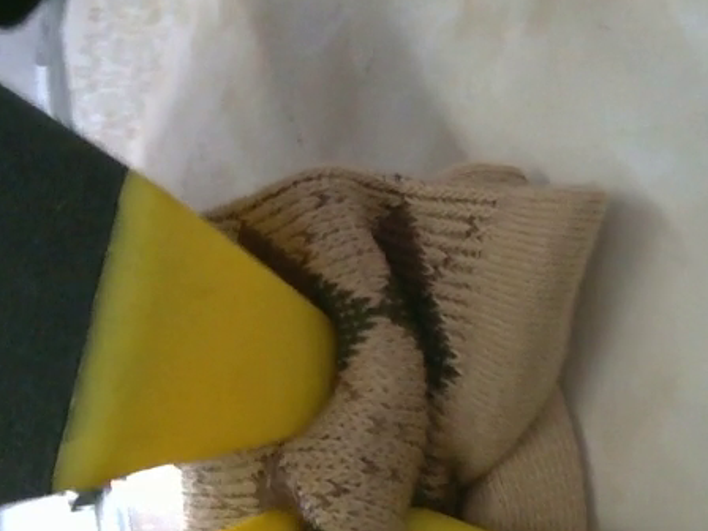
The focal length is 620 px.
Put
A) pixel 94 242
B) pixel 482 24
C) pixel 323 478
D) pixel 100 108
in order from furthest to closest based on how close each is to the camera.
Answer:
pixel 100 108, pixel 482 24, pixel 323 478, pixel 94 242

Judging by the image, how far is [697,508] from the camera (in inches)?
2.89

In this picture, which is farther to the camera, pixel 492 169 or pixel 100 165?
pixel 492 169

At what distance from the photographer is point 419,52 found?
12.4 centimetres

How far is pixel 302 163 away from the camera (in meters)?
0.16

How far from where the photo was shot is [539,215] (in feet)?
0.27

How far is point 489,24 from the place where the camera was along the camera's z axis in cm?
10.9

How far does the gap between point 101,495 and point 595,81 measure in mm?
302

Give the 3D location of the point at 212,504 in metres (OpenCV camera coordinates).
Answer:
(-0.025, 0.043, 0.108)

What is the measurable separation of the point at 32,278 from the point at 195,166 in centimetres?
16.5

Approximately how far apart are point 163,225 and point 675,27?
69 millimetres

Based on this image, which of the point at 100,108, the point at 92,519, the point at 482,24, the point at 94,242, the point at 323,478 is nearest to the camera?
the point at 94,242

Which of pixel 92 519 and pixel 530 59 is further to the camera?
pixel 92 519

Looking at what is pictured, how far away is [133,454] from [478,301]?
5.1cm

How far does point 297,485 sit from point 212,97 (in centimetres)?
15.8

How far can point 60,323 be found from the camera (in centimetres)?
6.2

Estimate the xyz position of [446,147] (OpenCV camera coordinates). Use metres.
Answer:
(0.017, -0.021, 0.116)

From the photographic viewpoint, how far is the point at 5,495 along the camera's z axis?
60mm

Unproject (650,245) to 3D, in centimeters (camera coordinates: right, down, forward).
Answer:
(3.9, -0.3, 8.2)

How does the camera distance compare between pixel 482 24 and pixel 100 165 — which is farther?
pixel 482 24

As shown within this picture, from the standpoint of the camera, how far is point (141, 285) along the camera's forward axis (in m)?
0.07

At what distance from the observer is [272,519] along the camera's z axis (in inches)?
3.27
